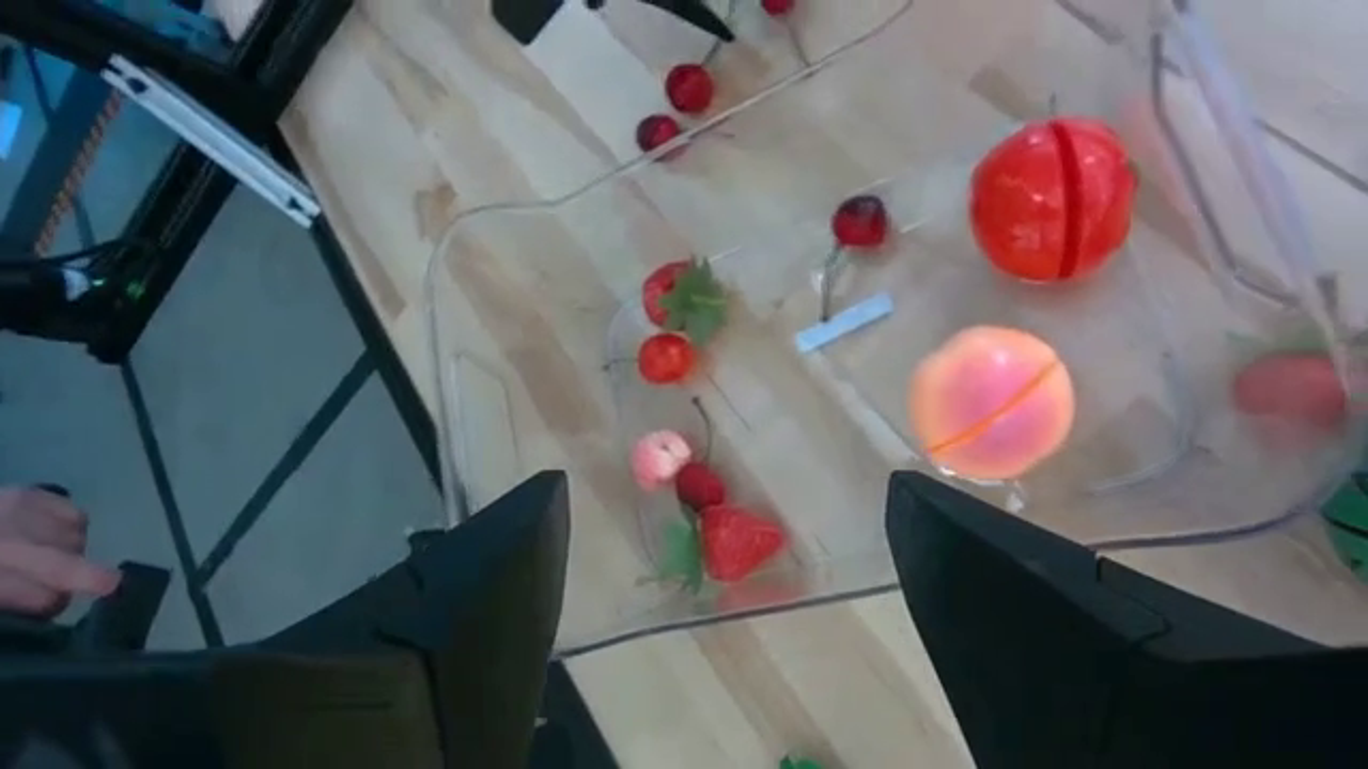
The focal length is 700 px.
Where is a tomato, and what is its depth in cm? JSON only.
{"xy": [1052, 197], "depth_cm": 22.0}
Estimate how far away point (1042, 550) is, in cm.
7.7
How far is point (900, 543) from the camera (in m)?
0.102
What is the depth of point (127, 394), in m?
2.245
